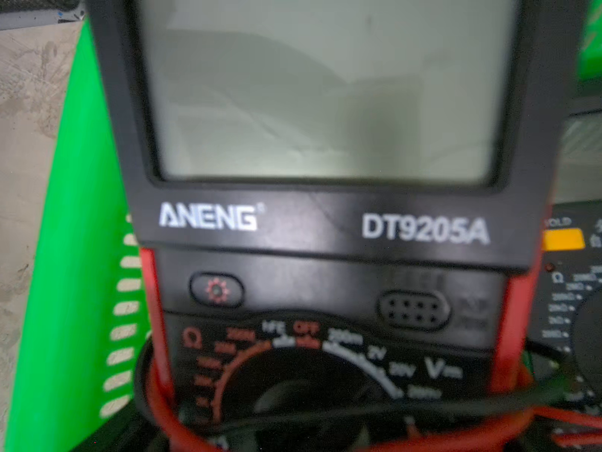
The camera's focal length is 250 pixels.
What's the camera's distance to point 217,348?
=> About 0.062 metres
Distance from camera to point 187,378: does it exceed 0.03 metres? Return a boolean.
=> True
Tell me how far into the scene point 582,234 sits, measured from the camera.
=> About 0.107 metres
